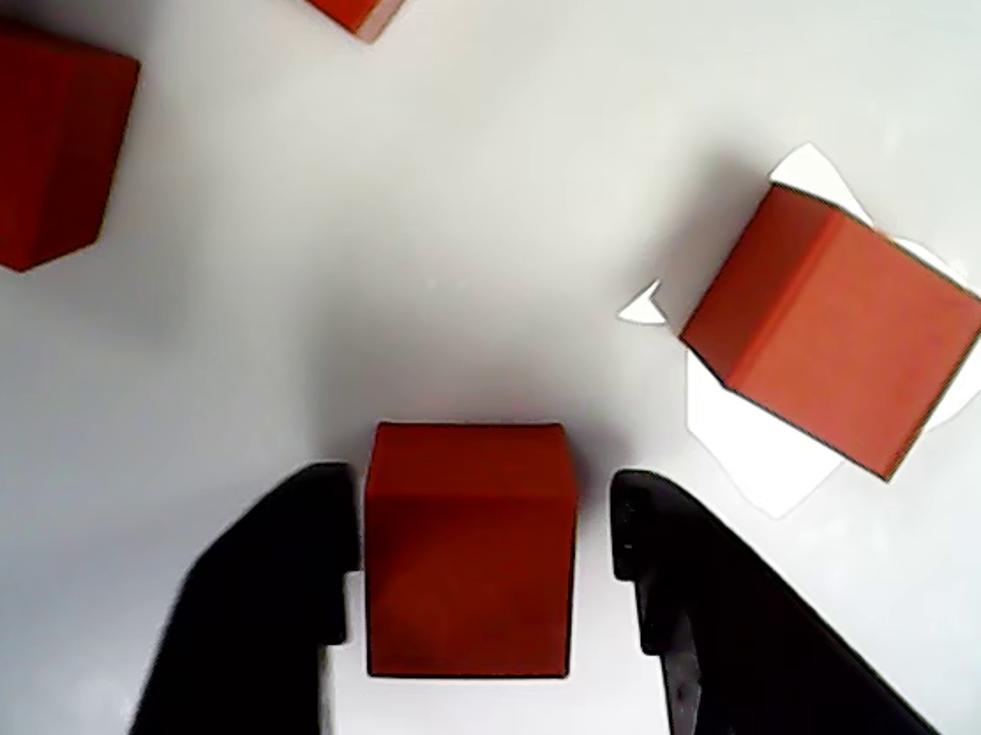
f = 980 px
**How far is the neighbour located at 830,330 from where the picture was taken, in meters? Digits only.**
0.089

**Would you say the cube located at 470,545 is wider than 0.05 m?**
No

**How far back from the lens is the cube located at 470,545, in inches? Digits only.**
3.6

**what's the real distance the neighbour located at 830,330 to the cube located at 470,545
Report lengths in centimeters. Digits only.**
4.1

